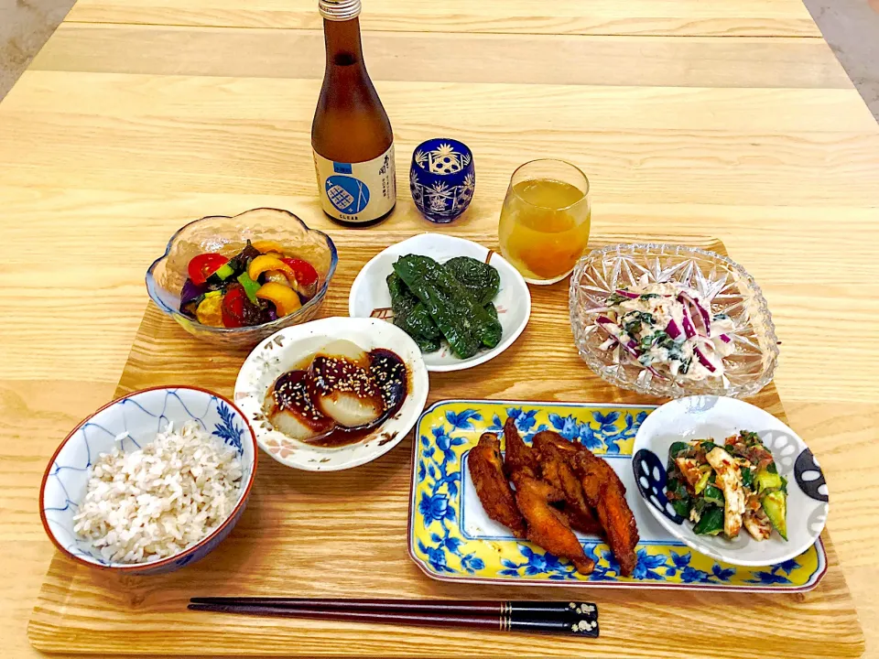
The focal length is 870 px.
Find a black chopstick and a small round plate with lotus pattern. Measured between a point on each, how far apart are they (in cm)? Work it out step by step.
Black chopstick: at (419, 611), depth ≈ 47.4 cm
Small round plate with lotus pattern: at (718, 430), depth ≈ 54.0 cm
Gap in the image plane ≈ 20.5 cm
Depth gap = 54.0 - 47.4 = 6.6 cm
Distance = √(gap in the image plane² + depth gap²) = √(20.5² + 6.6²) = 21.5 cm
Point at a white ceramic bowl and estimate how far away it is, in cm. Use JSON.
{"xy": [140, 434], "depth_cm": 51.3}
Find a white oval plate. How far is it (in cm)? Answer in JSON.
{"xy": [304, 347], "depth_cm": 57.0}
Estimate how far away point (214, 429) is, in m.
0.513
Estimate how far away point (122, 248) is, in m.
0.695
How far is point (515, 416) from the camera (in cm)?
56.5
